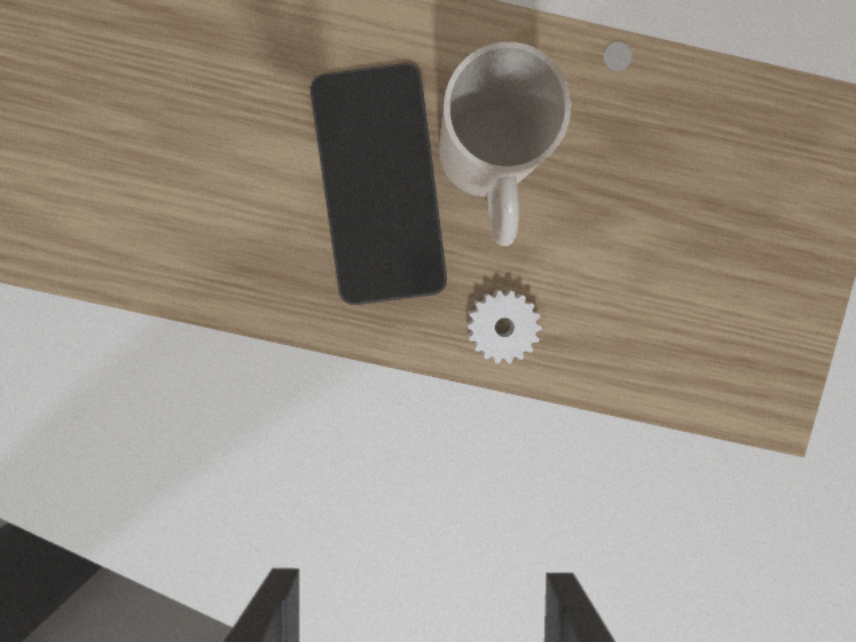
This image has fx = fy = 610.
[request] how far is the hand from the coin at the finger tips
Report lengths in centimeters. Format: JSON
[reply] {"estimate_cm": 38.1}
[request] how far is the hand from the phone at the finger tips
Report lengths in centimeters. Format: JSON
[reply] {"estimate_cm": 30.3}
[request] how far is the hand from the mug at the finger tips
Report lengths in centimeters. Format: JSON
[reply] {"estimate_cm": 33.1}
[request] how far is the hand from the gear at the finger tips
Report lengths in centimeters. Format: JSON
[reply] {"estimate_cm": 26.1}
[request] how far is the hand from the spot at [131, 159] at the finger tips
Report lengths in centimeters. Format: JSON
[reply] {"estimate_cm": 37.7}
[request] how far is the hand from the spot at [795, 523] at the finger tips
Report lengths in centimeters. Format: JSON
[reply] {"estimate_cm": 39.4}
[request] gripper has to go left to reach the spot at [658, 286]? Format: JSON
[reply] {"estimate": false}
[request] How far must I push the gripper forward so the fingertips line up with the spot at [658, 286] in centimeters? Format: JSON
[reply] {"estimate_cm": 26.7}
